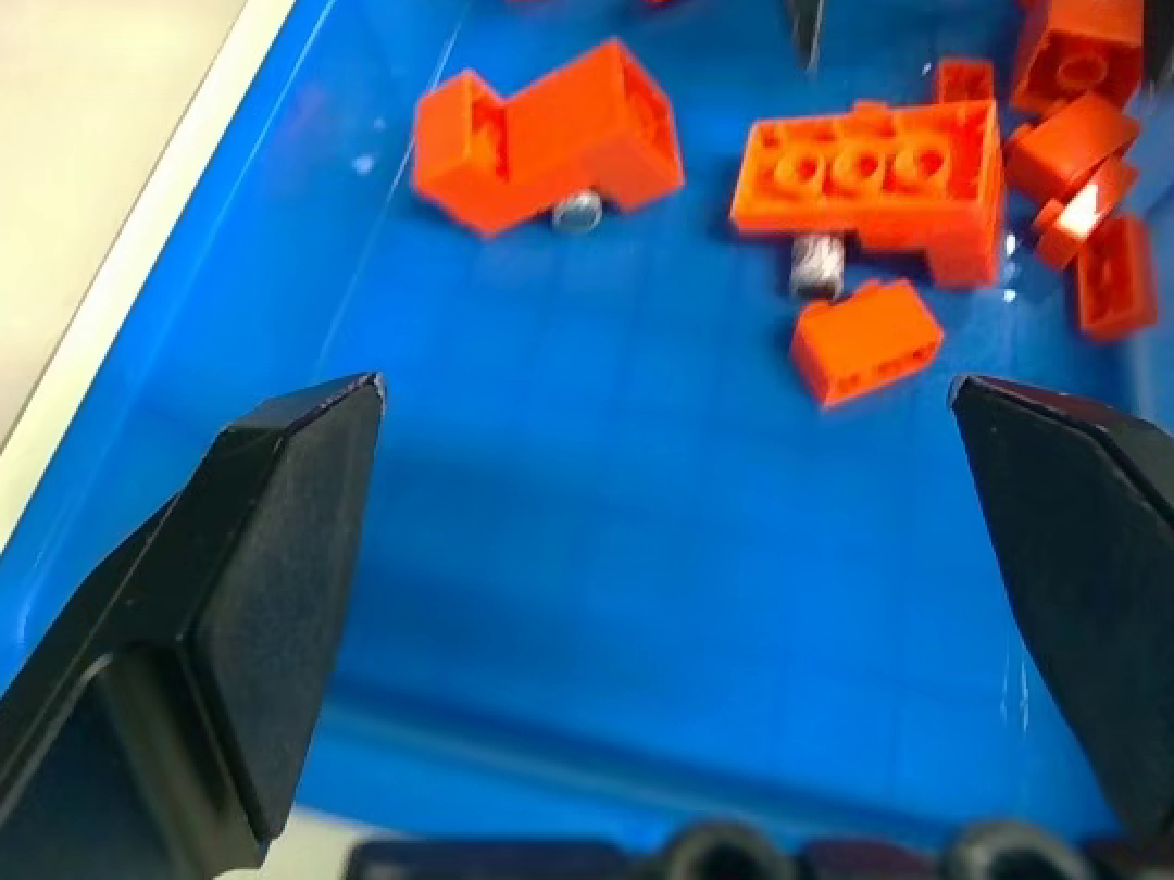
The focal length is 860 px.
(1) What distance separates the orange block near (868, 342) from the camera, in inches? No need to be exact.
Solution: Roughly 8 inches.
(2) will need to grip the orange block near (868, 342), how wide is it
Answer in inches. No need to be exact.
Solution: Roughly 1 inch.
